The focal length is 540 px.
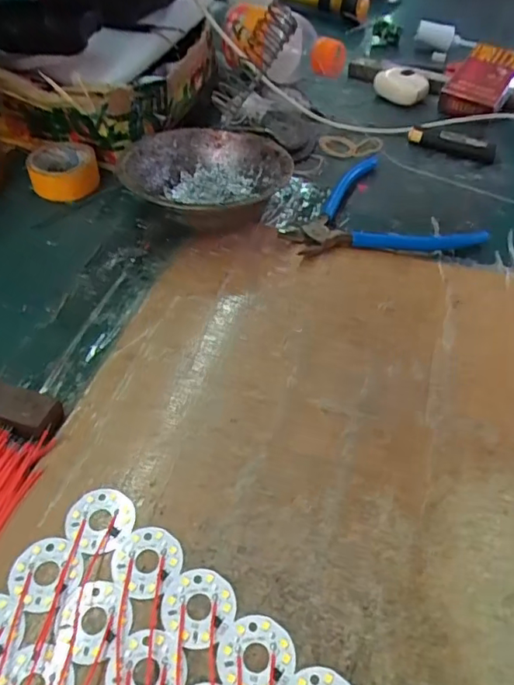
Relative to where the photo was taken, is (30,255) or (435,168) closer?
(30,255)

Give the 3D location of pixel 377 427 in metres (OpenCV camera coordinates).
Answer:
(0.066, 0.046, 0.292)

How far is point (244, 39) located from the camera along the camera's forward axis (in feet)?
1.690

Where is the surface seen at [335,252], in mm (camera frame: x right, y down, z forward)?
(57, -65, 390)

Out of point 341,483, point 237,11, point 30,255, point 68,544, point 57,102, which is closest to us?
point 68,544

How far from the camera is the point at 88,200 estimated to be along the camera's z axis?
1.408ft

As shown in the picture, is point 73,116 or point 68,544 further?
point 73,116

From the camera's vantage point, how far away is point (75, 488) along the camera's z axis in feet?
0.861

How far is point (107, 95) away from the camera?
41.5 centimetres

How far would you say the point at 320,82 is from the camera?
1.780ft

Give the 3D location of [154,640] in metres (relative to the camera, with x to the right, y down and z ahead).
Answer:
(-0.042, 0.121, 0.218)

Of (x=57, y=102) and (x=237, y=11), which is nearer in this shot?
(x=57, y=102)

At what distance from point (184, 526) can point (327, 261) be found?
0.215 metres

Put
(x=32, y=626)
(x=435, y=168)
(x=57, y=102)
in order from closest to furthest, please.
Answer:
(x=32, y=626)
(x=57, y=102)
(x=435, y=168)

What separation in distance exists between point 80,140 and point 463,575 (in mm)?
420

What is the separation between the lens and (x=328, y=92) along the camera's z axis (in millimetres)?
555

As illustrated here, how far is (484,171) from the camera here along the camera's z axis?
1.576ft

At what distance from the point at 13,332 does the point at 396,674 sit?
0.917 ft

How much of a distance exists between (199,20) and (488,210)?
30.8cm

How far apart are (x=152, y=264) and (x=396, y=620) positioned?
0.878 ft

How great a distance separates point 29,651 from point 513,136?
1.835 ft

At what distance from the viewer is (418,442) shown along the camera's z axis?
0.940 ft

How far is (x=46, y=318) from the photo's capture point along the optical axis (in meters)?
0.345
